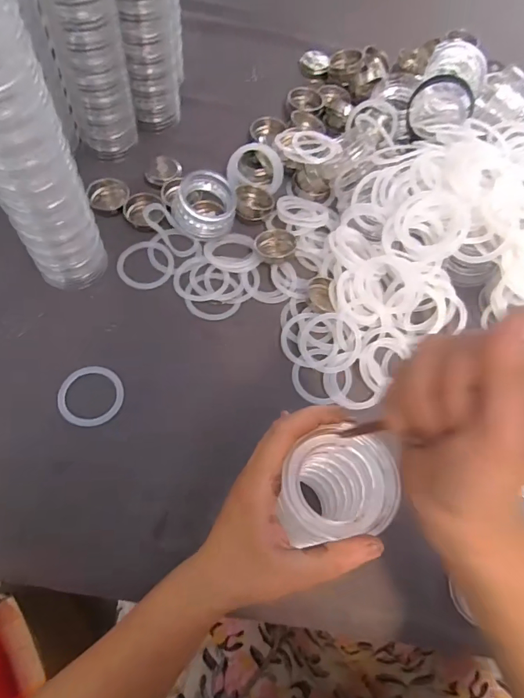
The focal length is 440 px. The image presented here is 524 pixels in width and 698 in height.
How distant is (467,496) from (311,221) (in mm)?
388

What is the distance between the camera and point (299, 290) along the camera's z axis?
1.550ft

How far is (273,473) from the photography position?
242mm

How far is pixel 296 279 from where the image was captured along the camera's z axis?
0.477 metres

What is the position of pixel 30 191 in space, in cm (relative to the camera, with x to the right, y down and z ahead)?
(-18.8, -12.6, 35.9)

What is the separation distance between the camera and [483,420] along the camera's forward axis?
0.564 ft

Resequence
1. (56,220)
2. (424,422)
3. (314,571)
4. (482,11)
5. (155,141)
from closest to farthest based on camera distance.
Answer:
(424,422) < (314,571) < (56,220) < (155,141) < (482,11)

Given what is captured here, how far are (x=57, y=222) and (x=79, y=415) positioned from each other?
17.3 centimetres

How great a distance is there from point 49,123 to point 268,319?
246mm

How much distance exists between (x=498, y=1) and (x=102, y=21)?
79.5cm

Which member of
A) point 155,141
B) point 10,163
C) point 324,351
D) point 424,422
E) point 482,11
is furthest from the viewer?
point 482,11

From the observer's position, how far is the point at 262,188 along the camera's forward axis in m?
0.526

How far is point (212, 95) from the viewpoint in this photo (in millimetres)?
632

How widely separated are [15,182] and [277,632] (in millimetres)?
535

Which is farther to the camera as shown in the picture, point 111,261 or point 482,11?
point 482,11

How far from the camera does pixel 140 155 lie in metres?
0.590

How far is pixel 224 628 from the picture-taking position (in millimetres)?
434

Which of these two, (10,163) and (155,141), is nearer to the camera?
(10,163)

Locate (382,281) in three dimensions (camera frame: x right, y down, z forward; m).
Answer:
(0.128, -0.071, 0.482)

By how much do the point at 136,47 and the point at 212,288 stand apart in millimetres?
273

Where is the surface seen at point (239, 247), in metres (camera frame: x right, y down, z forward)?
(-0.025, -0.109, 0.489)

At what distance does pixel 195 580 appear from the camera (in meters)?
0.246

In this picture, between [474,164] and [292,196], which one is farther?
[292,196]
